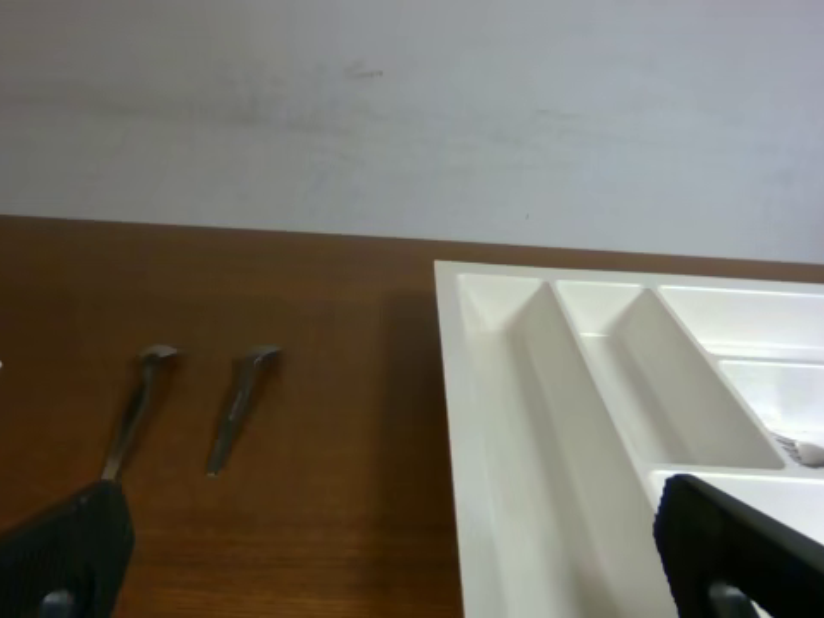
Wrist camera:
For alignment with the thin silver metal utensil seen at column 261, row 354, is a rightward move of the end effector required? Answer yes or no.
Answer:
No.
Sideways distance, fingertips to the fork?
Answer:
Right by 0.267 m.
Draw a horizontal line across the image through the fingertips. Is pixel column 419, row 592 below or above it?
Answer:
Below.
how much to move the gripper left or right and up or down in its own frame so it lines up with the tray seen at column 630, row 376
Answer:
Right by 0.178 m; down by 0.162 m.
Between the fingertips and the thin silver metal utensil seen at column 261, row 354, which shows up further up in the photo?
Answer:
The thin silver metal utensil seen at column 261, row 354.
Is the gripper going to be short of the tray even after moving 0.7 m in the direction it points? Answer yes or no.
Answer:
No.
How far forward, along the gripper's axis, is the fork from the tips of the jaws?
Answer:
About 0.210 m.
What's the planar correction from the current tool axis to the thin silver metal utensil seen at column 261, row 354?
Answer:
Left by 0.103 m; down by 0.141 m.
